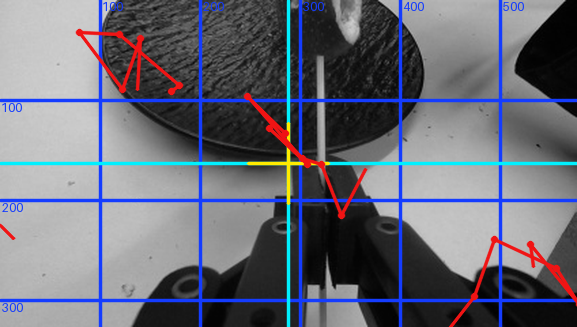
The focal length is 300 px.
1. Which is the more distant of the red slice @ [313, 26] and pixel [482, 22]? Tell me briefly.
Probably pixel [482, 22].
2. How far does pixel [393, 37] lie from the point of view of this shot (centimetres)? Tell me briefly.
About 22.0 cm.
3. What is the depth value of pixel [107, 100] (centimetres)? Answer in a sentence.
I'd estimate 17.4 cm.
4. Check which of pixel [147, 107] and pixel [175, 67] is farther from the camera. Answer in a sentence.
Pixel [175, 67] is the farther one.
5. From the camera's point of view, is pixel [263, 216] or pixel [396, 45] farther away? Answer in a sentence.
It's pixel [396, 45].
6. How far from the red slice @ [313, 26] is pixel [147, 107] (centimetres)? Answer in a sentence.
I get 9.7 cm.
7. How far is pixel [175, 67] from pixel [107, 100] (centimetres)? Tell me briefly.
Estimated: 4.4 cm.
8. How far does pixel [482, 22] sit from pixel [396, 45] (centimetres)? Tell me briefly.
Somewhere around 15.3 cm.
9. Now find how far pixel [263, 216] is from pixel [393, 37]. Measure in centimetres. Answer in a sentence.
I'd say 16.8 cm.
